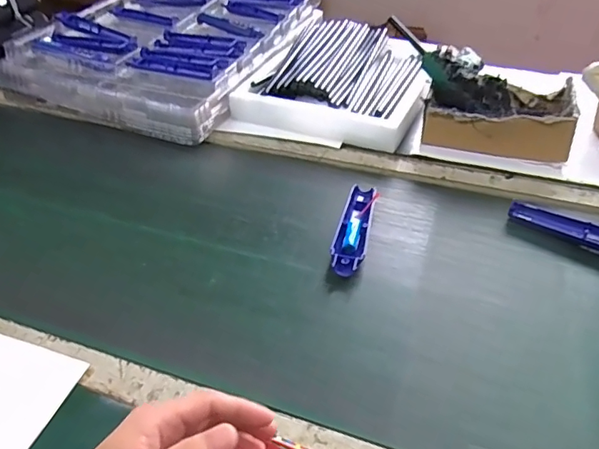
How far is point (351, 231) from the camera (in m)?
0.613
